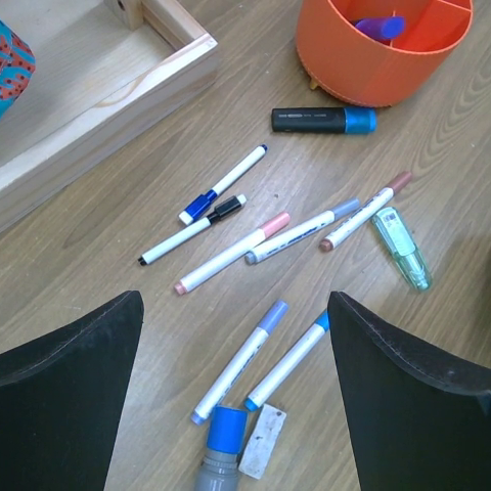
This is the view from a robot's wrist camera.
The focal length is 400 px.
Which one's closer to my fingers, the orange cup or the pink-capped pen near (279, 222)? the pink-capped pen
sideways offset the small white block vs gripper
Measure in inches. right: 0.6 inches
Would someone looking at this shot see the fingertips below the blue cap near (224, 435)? no
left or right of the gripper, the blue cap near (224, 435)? left
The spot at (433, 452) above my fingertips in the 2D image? no
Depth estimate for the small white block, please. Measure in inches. approx. 12.6 inches
